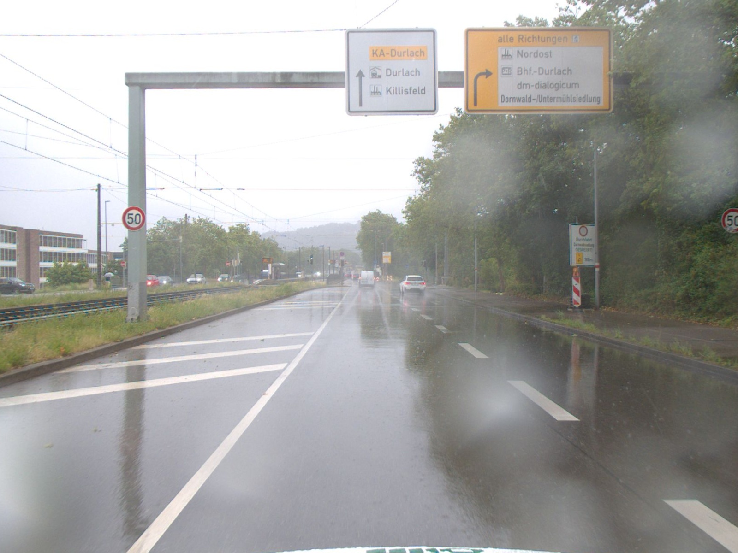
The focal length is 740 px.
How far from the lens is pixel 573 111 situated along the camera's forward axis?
59.8 ft

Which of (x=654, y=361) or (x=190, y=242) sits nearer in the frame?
(x=654, y=361)

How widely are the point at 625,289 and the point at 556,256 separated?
27.4 feet

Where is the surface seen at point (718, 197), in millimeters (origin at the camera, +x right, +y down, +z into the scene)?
(12501, -2700, 26308)

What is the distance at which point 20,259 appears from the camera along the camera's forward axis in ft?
58.5

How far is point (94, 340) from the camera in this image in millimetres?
13691

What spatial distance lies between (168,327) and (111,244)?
2449mm

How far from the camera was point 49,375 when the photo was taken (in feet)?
35.8

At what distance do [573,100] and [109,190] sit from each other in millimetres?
11601

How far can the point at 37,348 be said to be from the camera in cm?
1188

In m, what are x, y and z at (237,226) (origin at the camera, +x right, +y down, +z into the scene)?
(-3.38, -1.22, 19.22)

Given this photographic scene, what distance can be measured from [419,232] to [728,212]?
7816mm

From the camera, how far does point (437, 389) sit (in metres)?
18.5

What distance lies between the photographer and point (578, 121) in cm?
1821

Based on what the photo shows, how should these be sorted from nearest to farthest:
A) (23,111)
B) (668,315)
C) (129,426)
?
1. (23,111)
2. (129,426)
3. (668,315)

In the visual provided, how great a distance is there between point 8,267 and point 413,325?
9775mm

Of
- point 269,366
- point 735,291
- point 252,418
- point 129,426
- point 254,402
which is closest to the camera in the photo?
point 252,418

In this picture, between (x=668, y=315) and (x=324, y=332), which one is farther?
(x=668, y=315)

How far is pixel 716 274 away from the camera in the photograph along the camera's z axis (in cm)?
2121

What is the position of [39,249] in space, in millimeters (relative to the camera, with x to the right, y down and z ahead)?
(-7887, -632, 18016)

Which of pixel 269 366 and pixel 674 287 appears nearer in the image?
pixel 269 366

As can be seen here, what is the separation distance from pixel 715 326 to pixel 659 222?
734 centimetres

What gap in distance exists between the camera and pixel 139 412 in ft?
61.4
